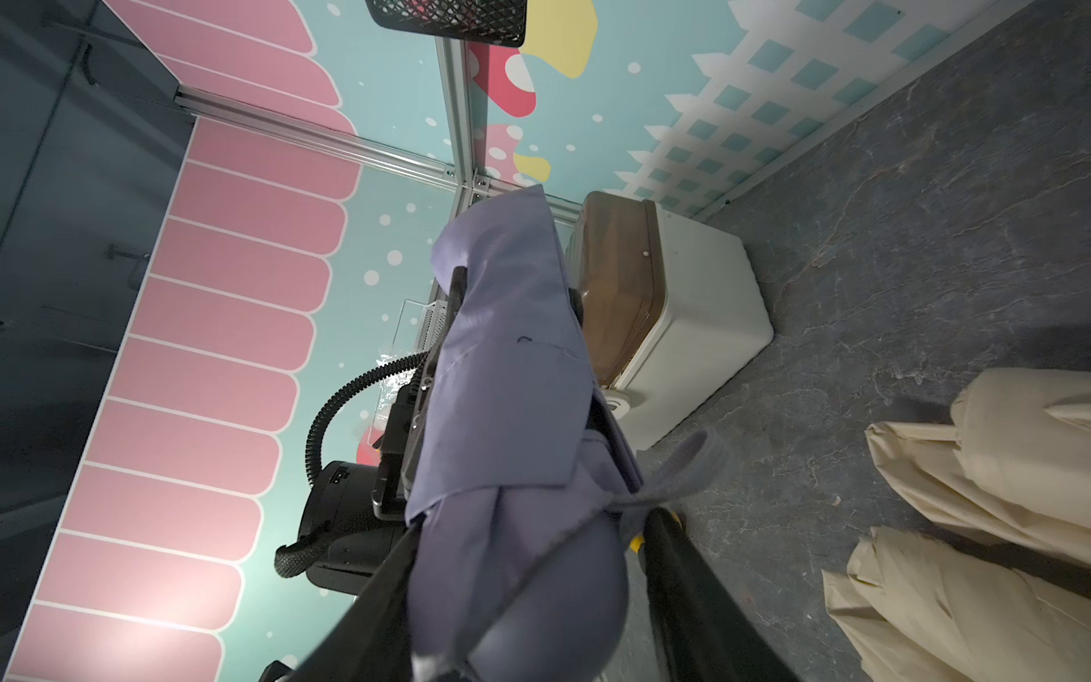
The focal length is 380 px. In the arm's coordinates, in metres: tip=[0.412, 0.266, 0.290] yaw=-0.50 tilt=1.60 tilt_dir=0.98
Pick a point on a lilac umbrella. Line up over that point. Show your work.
Lilac umbrella: at (507, 553)
Spot straight below the gripper: right of the image
Offset right in the image ≈ 0.013 m, after correcting for the viewing angle (in raw pixels, the point is left of the landing spot)
Offset up in the image ≈ -0.014 m
Image right, in the arm's axes = (cos(yaw), sin(yaw)) = (cos(-0.50), sin(-0.50)) = (0.878, -0.479)
Image up, in the arm's axes = (-sin(yaw), cos(yaw)) = (0.479, 0.878)
Move = offset right * image right + offset up * image up = 0.013 * (0.878, -0.479) + (-0.014) * (0.479, 0.878) = (0.005, -0.019) m
Goal = tip + move = (0.412, 0.266) + (0.005, -0.019) = (0.417, 0.247) m
Distance to move = sqrt(0.005^2 + (-0.019)^2) = 0.01965 m
Lined up before the move (within 0.02 m)? 0.01965 < 0.02, so yes
